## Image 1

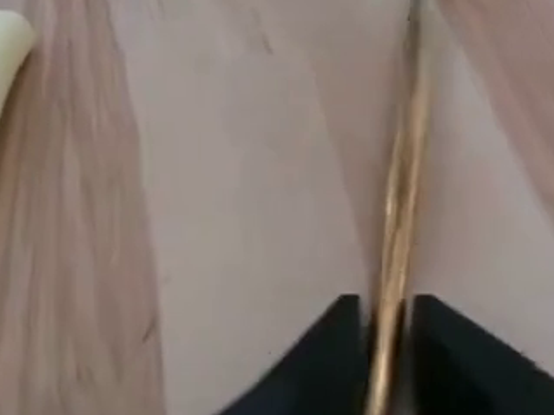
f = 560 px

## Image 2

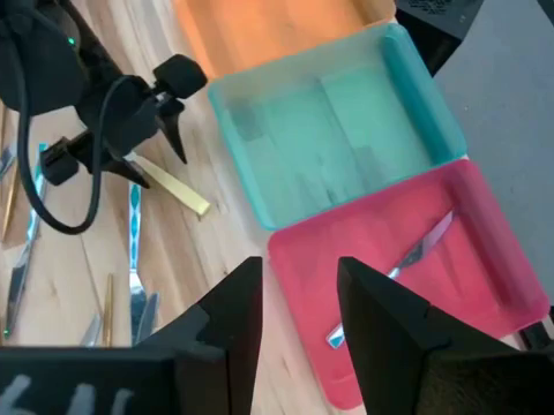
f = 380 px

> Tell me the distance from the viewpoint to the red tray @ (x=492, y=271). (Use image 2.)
17.9 inches
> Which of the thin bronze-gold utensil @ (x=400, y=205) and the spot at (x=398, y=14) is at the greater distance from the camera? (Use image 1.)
The spot at (x=398, y=14)
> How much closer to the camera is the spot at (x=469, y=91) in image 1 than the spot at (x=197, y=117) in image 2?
13.8 inches
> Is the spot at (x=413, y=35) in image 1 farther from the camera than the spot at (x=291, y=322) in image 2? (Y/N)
N
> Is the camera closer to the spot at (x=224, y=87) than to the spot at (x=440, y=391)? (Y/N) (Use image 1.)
N
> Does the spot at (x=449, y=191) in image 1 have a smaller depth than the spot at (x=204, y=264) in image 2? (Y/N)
Y
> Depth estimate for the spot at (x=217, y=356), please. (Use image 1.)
3.9 inches
